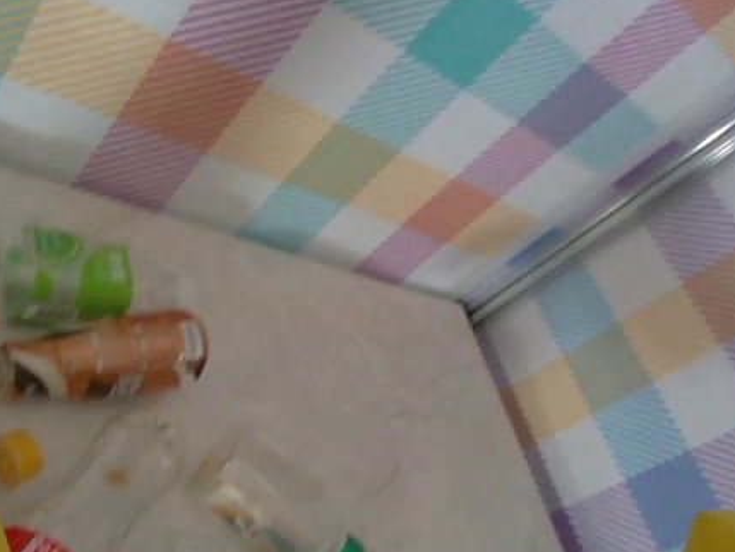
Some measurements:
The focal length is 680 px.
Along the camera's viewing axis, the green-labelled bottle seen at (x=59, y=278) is 44.6 cm out.
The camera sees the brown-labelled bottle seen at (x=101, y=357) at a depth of 43.8 cm.
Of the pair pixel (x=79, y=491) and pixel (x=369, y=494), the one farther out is pixel (x=369, y=494).
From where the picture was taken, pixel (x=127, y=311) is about 48.4 cm away.
